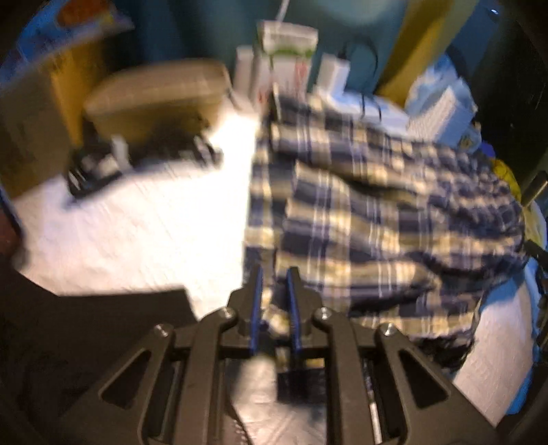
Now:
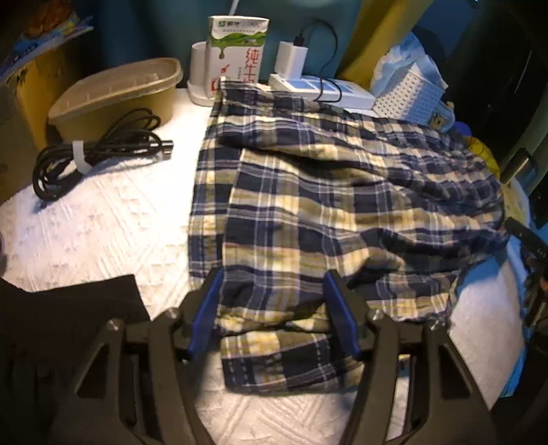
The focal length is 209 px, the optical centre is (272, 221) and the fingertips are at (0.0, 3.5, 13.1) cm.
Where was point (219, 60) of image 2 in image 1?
[268, 72]
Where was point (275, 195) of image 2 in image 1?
[329, 213]
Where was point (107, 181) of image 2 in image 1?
[150, 185]
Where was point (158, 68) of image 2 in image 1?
[204, 72]
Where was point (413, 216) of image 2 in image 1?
[449, 241]
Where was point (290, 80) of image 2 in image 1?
[334, 96]
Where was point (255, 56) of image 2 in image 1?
[303, 71]
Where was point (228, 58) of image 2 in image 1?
[276, 70]
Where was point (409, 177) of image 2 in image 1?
[446, 204]
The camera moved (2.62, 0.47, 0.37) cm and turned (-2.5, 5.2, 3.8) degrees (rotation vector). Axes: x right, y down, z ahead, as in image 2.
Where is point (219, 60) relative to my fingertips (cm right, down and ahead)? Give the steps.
In image 1: (268, 72)
Lens distortion: too large to triangulate
Estimated depth ≈ 17.8 cm
Right of the camera ≈ -5.9 cm
Down from the camera ≈ -18.1 cm
From the fingertips = (right, down, depth) - fingertips = (-5.9, -18.1, 17.8) - (0.0, 3.5, 13.1) = (-5.9, -21.6, 4.7) cm
Between the fingers? no
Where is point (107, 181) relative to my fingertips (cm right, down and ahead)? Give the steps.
In image 1: (150, 185)
Lens distortion: too large to triangulate
Estimated depth ≈ 13.7 cm
Right of the camera ≈ -14.3 cm
Down from the camera ≈ -3.4 cm
From the fingertips = (right, down, depth) - fingertips = (-14.3, -3.4, 13.7) - (0.0, 3.5, 13.1) = (-14.3, -6.9, 0.6) cm
Between the fingers? no
